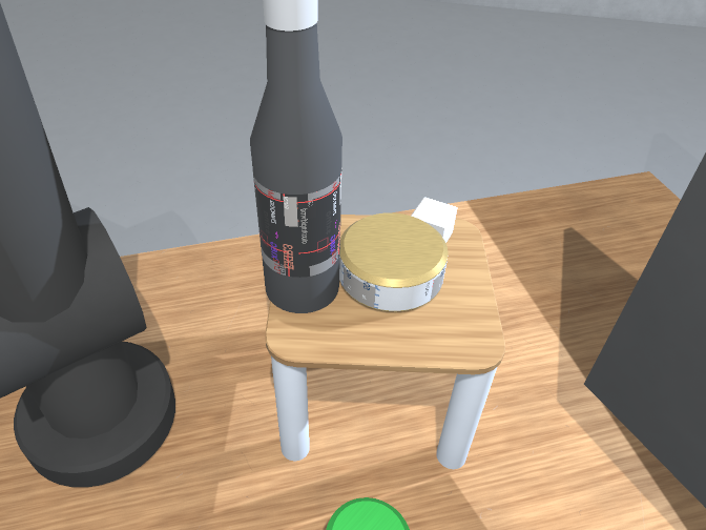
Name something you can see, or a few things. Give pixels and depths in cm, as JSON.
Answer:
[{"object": "can", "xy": [392, 262], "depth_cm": 44.8}, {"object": "bottle", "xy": [296, 165], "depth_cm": 35.9}]

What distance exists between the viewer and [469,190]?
208.1cm

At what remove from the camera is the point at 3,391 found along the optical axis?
1.313 feet

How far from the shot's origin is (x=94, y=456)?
1.604ft

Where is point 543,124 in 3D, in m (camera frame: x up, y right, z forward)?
(0.556, 0.752, 2.405)

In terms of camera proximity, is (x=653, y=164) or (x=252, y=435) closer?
(x=252, y=435)

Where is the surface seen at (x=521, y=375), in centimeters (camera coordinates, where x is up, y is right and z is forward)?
(-11.2, 16.9, 61.1)

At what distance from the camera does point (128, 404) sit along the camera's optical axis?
516mm

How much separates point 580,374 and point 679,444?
183mm

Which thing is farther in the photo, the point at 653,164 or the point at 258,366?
the point at 653,164

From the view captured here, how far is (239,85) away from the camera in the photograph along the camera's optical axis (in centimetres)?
259.8

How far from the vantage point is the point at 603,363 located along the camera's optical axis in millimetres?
472

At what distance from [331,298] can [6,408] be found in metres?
0.36

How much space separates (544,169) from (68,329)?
2.03 meters

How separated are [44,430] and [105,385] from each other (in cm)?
8.8

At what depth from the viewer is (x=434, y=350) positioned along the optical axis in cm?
43.4

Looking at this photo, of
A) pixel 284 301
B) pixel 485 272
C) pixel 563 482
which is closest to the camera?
pixel 284 301

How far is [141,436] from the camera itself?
504 millimetres
